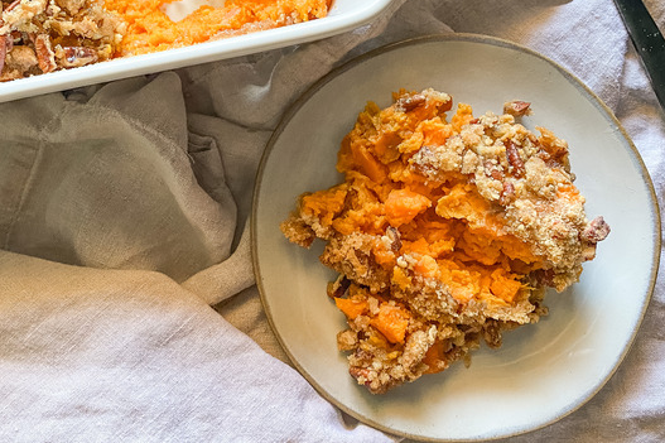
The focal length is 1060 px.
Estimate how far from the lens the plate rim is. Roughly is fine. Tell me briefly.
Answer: The depth of the plate rim is 52 cm.
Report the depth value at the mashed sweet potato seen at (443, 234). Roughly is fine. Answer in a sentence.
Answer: In this image, the depth of the mashed sweet potato seen at (443, 234) is roughly 50 cm.
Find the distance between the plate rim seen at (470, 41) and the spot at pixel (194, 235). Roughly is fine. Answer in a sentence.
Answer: The Euclidean distance from the plate rim seen at (470, 41) to the spot at pixel (194, 235) measures 17 cm.
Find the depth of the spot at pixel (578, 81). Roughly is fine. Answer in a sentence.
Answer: The distance from the camera to the spot at pixel (578, 81) comes out to 52 cm.
